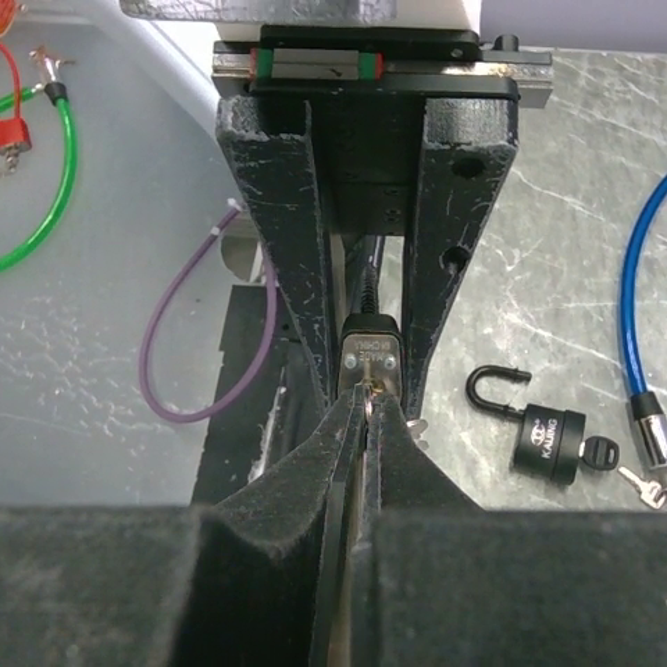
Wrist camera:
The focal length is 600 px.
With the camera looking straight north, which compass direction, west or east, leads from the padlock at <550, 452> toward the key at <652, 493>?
east
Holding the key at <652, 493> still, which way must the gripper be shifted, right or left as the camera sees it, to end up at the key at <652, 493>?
right
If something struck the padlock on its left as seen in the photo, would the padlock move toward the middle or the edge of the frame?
the edge
